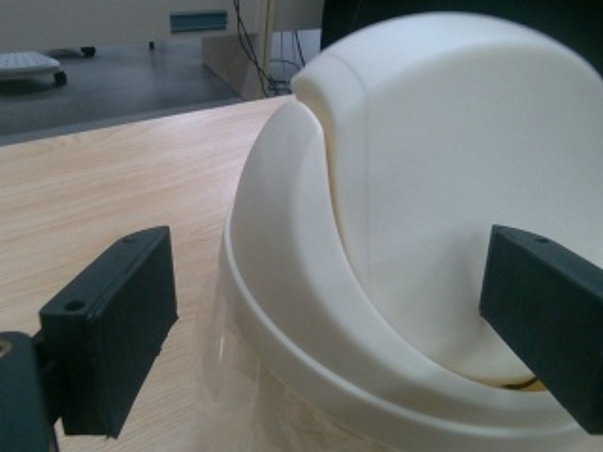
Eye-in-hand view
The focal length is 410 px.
[request] Tell me how far into the scene the bin lid seen at [460, 215] sits, measured from the camera.
[reply] 0.094 meters
[request] Please tell me the depth of the spot at pixel [19, 66] as seen from the camera.
[reply] 1.497 meters
[request] depth from camera for the spot at pixel [213, 104]
[reply] 1.699 meters
[request] distance camera the spot at pixel [127, 130]
[reply] 0.414 meters
[request] Is the spot at pixel [6, 66] located more distant from the camera compared to the spot at pixel [372, 140]? Yes or no?
[reply] Yes
